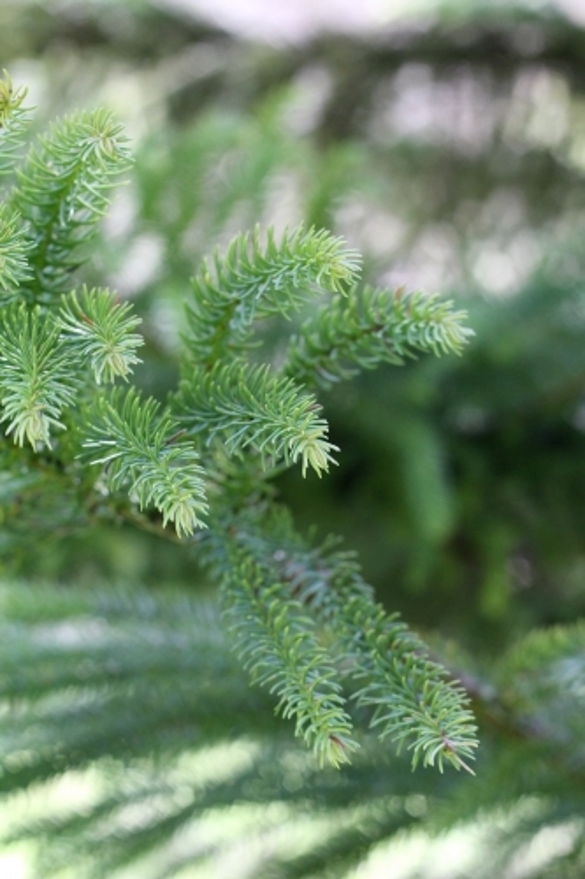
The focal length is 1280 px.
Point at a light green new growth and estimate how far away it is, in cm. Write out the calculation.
Location: (364, 642)
Endpoints: (248, 523), (469, 769)
Size in pixels = √((469 - 248)² + (769 - 523)²) = 331 px
Actual size ≈ 10.9 cm
Depth = focal length × actual size / size in pixels = 1280 × 10.9 / 331 = 42.2 cm
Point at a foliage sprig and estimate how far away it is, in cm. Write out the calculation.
Location: (287, 658)
Endpoints: (232, 554), (345, 762)
Size in pixels = √((345 - 232)² + (762 - 554)²) = 237 px
Actual size ≈ 7.4 cm
Depth = focal length × actual size / size in pixels = 1280 × 7.4 / 237 = 40.0 cm
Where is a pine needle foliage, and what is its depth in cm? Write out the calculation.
Location: (67, 197)
Endpoints: (34, 301), (93, 111)
Size in pixels = √((93 - 34)² + (301 - 111)²) = 199 px
Actual size ≈ 6.3 cm
Depth = focal length × actual size / size in pixels = 1280 × 6.3 / 199 = 40.5 cm
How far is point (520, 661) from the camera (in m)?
0.53
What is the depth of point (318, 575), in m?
0.45
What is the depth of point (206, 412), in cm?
40.2
